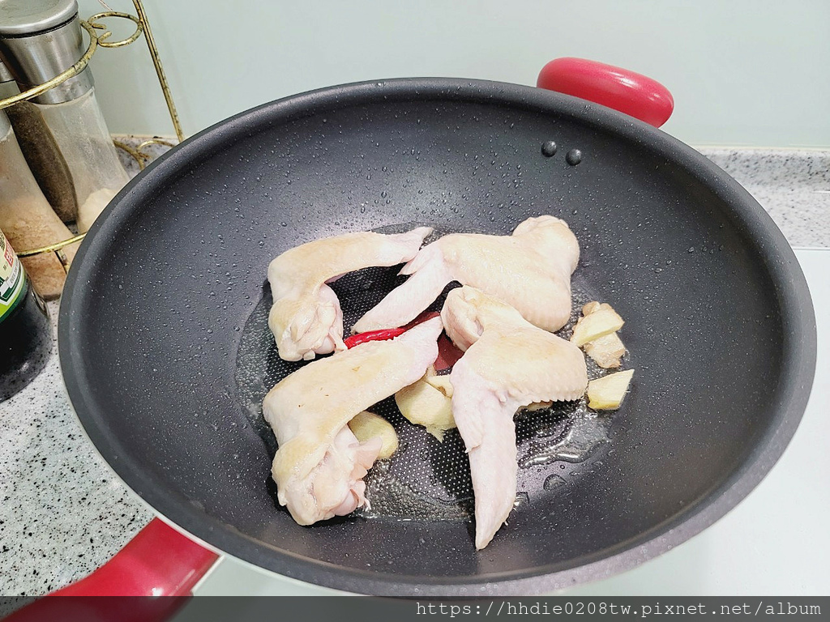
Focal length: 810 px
Prompt: Tell me if the ginger slice at 428,403 is beyond 90 centimetres from the camera. Write 1 for yes and 0 for no.
Response: 0

Prompt: Tell me if point 53,52 is beyond 70 centimetres from the camera. Write 1 for yes and 0 for no.
Response: 0

Prompt: Tell me if the red chili pepper at 387,331 is beyond 28 centimetres from the camera. Write 1 for yes and 0 for no.
Response: 1

Prompt: Tell me if point 805,365 is beyond 10 centimetres from the camera. Write 1 for yes and 0 for no.
Response: 1

Prompt: Tell me if point 754,309 is beyond 85 centimetres from the camera. Write 1 for yes and 0 for no.
Response: 0

Prompt: Tell me if point 622,83 is beyond 70 centimetres from the camera. Write 1 for yes and 0 for no.
Response: 0

Prompt: Estimate how far the red chili pepper at 387,331 lies from the ginger slice at 428,403 in the physical scene. (Unit: cm) Digits only.
Response: 4.7

